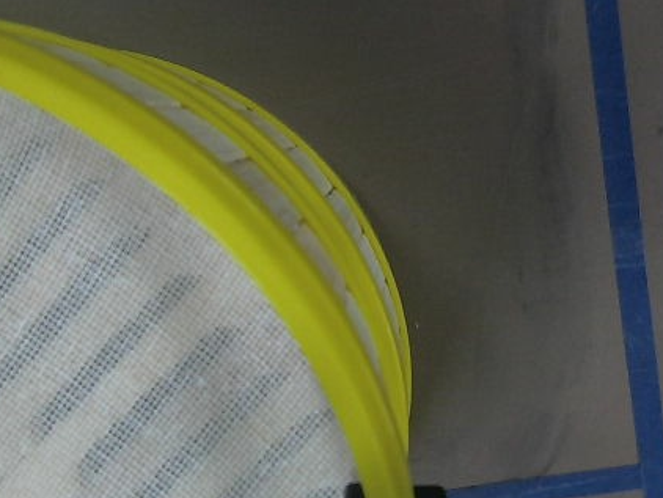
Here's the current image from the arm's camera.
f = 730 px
Q1. In this image, which is closer: pixel x=426, y=112 or pixel x=109, y=448?
A1. Pixel x=109, y=448

Q2. How far back from the lens is pixel x=377, y=135? Give it in meters.
A2. About 0.238 m

Q3. Answer this for the image: pixel x=550, y=187 closer to the camera than pixel x=249, y=142?
A3. No

Q4. Estimate how far from the lens pixel x=14, y=178 is. Give it in meters.
A4. About 0.152 m

Q5. Estimate how far from the lens pixel x=288, y=139 is. Give it in meters.
A5. About 0.229 m

